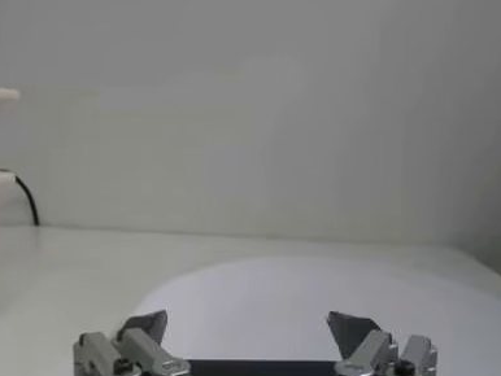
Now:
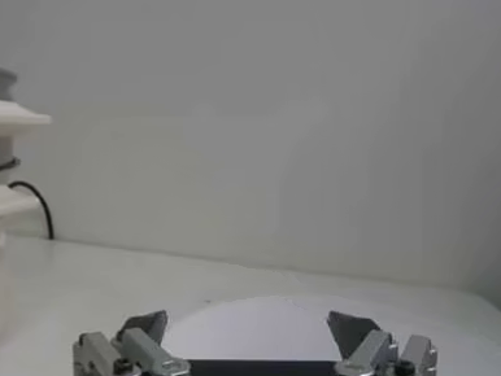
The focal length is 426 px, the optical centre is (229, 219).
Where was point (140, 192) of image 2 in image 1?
[122, 173]
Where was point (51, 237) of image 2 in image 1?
[36, 224]
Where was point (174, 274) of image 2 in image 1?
[160, 249]
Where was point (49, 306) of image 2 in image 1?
[38, 286]
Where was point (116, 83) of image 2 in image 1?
[89, 65]
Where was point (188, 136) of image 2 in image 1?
[165, 114]
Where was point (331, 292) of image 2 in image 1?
[315, 256]
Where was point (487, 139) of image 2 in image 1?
[458, 96]
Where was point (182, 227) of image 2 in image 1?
[166, 205]
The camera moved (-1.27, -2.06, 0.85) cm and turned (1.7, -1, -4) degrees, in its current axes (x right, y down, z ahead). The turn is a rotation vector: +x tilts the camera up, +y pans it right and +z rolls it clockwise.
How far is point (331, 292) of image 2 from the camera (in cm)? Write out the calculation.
In image 1: (315, 256)
Lens distortion: small
Without the rotation = (315, 256) rotated by (-1.7, 1, 4) degrees = (320, 275)
Disparity in y = 275 - 292 = -17 px
Pixels from centre = 275 - 219 = 56 px
Depth = (focal length * move down - pixels from centre * move ahead) / disparity = (426 * (-2.06) - 56 * 0.85) / (-17) = (-877.56 - 47.6) / (-17) = -925.16 / (-17) = 54.4 cm
